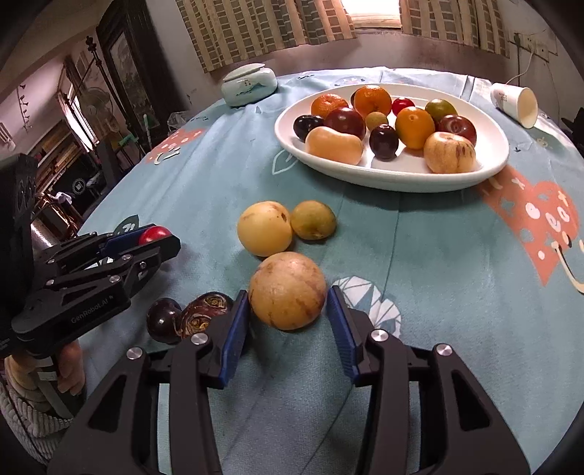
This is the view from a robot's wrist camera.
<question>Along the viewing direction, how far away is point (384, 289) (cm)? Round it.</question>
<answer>Approximately 12 cm.</answer>
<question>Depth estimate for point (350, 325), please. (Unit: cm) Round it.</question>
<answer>That's 8 cm.</answer>
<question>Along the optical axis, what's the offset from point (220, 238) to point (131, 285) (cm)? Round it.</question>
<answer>Roughly -7 cm.</answer>
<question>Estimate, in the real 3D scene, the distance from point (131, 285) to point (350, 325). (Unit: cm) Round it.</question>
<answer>About 12 cm, straight-line.</answer>
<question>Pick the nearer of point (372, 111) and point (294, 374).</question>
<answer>point (294, 374)</answer>
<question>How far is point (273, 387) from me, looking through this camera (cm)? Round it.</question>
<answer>Depth: 10 cm.</answer>
